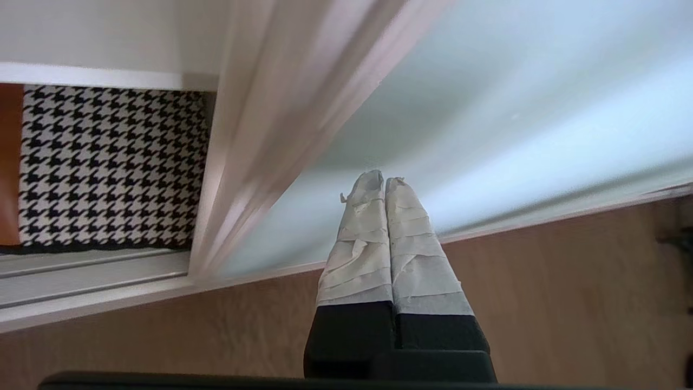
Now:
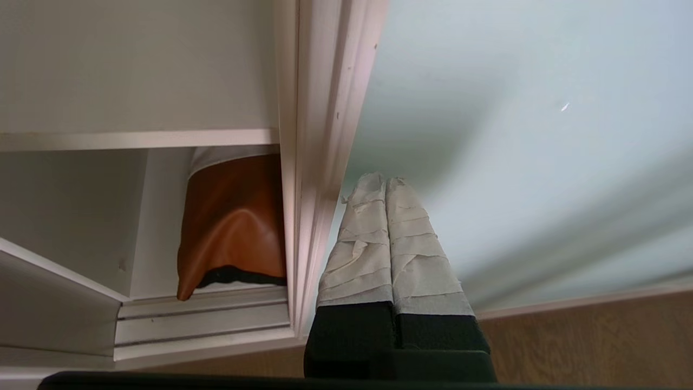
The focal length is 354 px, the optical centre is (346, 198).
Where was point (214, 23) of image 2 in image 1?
out of view
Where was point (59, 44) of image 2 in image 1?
out of view
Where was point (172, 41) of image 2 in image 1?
out of view
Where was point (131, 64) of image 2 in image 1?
out of view
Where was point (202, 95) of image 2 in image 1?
out of view
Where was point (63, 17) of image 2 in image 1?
out of view
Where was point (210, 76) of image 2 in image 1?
out of view
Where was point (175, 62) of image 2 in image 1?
out of view
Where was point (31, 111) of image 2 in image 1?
out of view
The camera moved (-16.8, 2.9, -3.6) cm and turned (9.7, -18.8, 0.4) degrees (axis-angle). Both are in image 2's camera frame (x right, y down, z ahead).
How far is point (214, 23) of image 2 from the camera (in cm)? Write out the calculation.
Same point in image 1: out of view, so can't triangulate
Depth by eye ≈ 28.4 cm
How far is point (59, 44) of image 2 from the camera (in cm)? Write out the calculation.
Same point in image 1: out of view, so can't triangulate
Depth by eye ≈ 25.8 cm
